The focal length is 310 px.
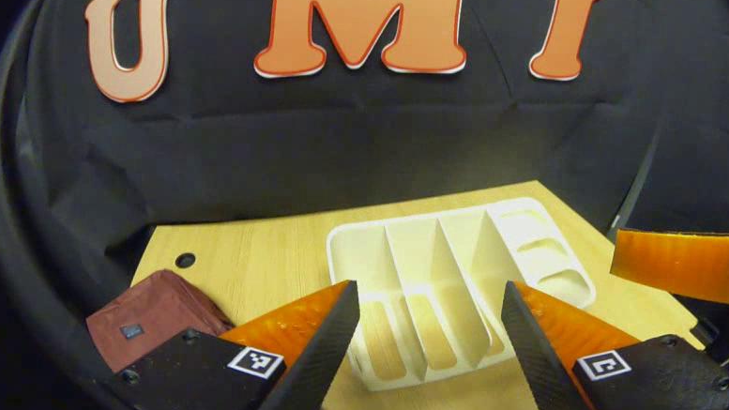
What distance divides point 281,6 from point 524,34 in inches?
18.13

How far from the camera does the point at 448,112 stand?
572 mm

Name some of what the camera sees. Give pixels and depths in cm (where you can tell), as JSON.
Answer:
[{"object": "cutlery tray", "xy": [446, 287]}, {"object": "desk", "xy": [249, 265], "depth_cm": 63.8}]

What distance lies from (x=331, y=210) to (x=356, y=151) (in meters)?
0.216

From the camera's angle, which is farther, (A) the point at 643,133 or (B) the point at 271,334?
(A) the point at 643,133

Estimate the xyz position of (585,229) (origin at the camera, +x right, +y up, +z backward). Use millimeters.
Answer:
(551, -88, -608)

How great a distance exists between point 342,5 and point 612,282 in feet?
2.670

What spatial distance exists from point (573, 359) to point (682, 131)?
1.364 metres

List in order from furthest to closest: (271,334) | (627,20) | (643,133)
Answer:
(643,133) > (627,20) > (271,334)

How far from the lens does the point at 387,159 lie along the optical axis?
654 mm

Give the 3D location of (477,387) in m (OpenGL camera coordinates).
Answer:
(0.156, -0.339, -0.374)

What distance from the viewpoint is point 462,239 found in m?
0.484

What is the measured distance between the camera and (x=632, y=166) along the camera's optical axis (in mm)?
775

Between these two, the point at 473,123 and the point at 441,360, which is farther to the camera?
the point at 473,123

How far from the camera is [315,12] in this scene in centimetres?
39.3

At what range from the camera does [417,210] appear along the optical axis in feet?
2.452

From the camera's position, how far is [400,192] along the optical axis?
73.6 centimetres

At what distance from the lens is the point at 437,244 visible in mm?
470
